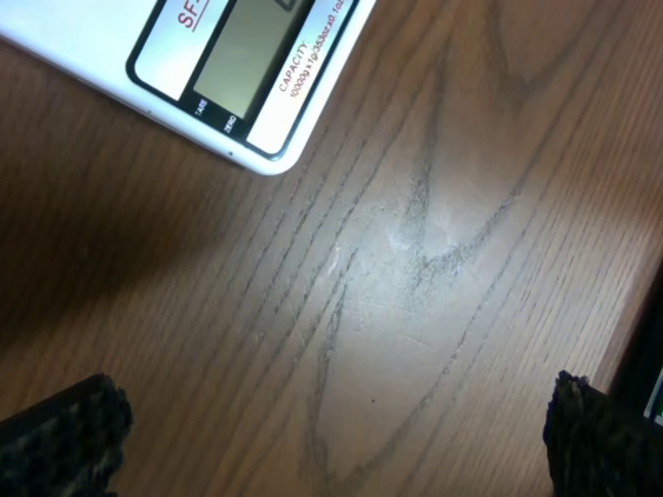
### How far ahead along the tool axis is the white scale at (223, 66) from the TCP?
approximately 8.5 centimetres

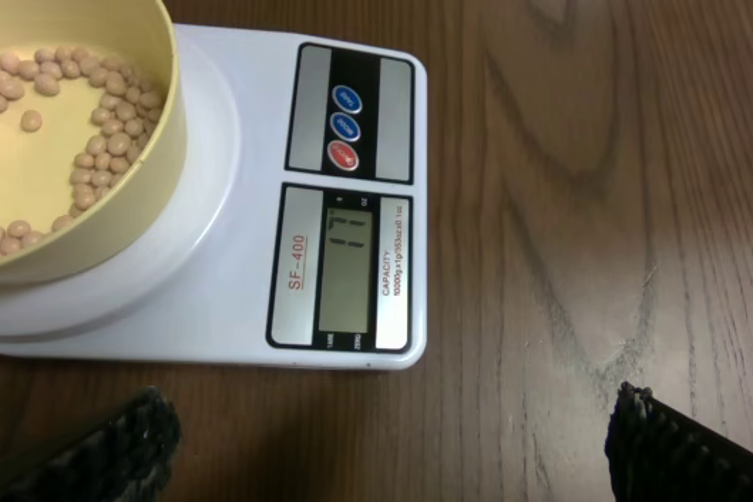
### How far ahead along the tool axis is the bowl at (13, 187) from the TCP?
approximately 8.5 centimetres

